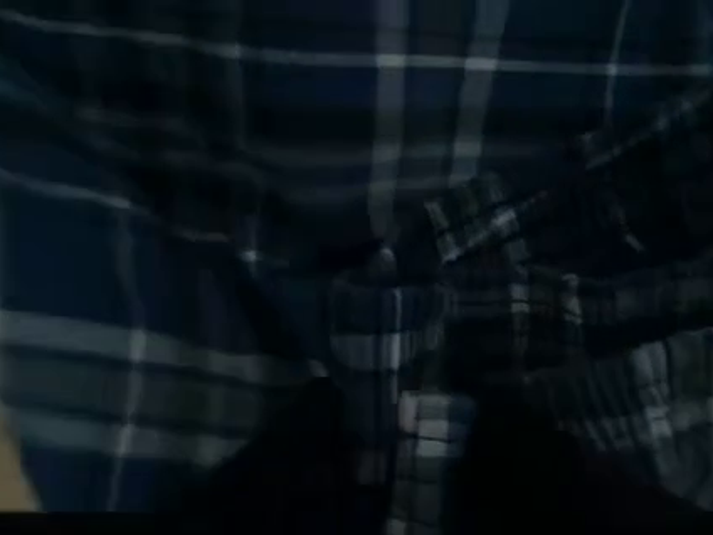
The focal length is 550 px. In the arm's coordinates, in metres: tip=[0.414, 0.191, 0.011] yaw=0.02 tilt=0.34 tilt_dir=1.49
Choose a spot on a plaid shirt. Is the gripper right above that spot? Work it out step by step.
Plaid shirt: at (419, 404)
Going straight down, the gripper lands at: (400, 399)
Offset right in the image ≈ 0.003 m
Offset up in the image ≈ 0.000 m
Image right, in the arm's axes = (cos(yaw), sin(yaw)) = (cos(0.02), sin(0.02)) = (1.000, 0.020)
Image up, in the arm's axes = (-sin(yaw), cos(yaw)) = (-0.020, 1.000)
Move = offset right × image right + offset up × image up = 0.003 × (1.000, 0.020) + 0.000 × (-0.020, 1.000) = (0.003, 0.000) m
Target = tip + move = (0.414, 0.191) + (0.003, 0.000) = (0.417, 0.191) m
Length of the move = √(0.003² + 0.000²) = 0.003 m
Lined up (within 0.02 m)? 0.003 < 0.02, so yes
